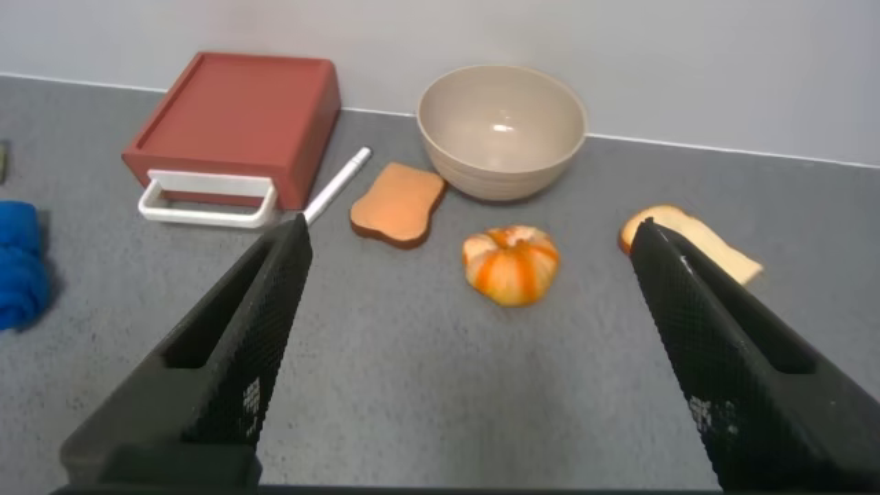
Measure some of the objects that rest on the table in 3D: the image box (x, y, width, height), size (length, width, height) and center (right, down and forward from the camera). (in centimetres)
1. orange pumpkin: [463, 226, 97, 81], [10.1, 9.5, 4.6], [7.4, 1.8, 48.5] cm

